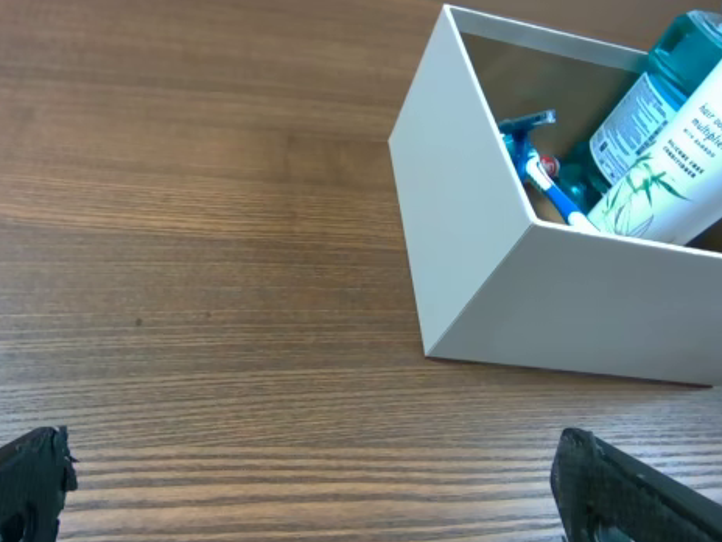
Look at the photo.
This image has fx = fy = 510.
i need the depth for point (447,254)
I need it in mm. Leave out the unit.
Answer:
257
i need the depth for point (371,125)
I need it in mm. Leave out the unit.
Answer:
389
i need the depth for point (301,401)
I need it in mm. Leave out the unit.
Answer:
232
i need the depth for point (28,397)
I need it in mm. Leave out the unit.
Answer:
197
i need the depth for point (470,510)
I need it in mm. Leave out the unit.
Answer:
225
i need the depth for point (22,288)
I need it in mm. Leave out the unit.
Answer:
225
